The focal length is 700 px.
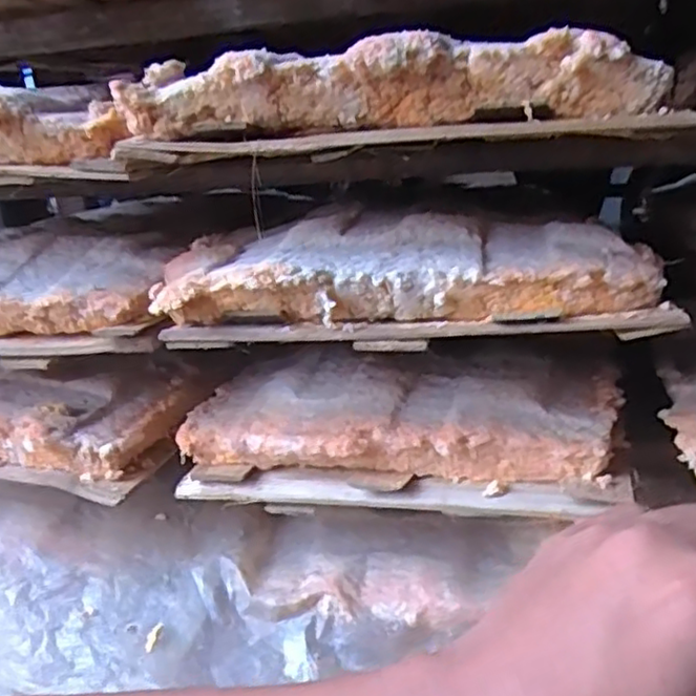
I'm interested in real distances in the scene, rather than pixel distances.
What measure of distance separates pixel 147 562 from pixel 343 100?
0.951ft

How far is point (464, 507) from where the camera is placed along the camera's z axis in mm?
330

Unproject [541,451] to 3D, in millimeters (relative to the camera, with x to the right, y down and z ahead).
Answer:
(89, 48, 329)

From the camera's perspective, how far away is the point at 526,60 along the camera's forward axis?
265 mm

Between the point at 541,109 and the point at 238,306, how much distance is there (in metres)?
0.15

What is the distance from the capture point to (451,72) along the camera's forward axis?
0.884 feet

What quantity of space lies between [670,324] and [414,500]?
13.6 cm

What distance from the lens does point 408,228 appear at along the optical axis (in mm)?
345

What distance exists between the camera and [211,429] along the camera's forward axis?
0.38m

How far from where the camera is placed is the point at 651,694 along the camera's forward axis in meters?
0.17

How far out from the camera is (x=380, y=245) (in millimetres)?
335

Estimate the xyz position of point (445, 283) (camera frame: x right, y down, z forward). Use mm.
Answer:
(41, -27, 301)

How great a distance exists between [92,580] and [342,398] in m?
0.19

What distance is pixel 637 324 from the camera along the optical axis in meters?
0.28

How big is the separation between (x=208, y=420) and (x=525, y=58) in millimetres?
242

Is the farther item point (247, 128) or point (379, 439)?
point (379, 439)

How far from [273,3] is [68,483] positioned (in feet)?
0.94

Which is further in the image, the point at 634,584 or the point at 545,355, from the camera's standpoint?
the point at 545,355

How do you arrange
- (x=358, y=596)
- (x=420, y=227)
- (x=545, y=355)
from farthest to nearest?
(x=545, y=355), (x=358, y=596), (x=420, y=227)

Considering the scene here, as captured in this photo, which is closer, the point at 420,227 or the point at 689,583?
the point at 689,583

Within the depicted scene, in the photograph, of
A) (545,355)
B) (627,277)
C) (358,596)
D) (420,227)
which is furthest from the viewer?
(545,355)

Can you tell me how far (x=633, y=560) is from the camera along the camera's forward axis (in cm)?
19.1

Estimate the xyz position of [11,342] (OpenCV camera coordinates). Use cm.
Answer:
(-18.2, -0.3, 37.3)
